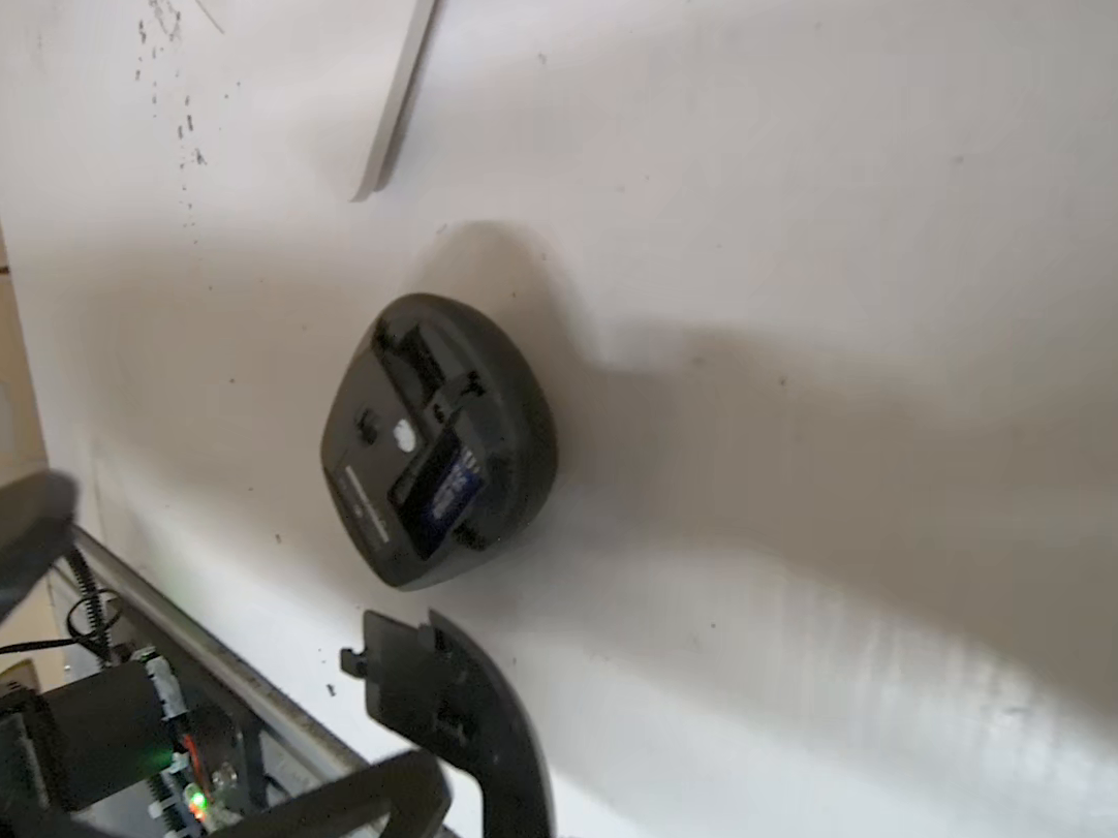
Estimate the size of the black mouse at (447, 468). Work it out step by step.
Real span ~ 5.9 cm
Endpoints: (374, 321), (490, 554)
Apparent span = sqrt((490 - 374)**2 + (554 - 321)**2) = 260 px
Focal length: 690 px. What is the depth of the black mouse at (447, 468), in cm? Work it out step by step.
Depth = focal length * real span / apparent span = 690 * 5.9 / 260 = 15.7 cm
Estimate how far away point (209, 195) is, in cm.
25.0
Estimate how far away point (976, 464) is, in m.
0.108
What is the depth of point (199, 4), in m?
0.227
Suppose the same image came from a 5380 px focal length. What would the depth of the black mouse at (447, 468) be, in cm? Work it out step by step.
Depth = focal length * real span / apparent span = 5380 * 5.9 / 260 = 122.1 cm
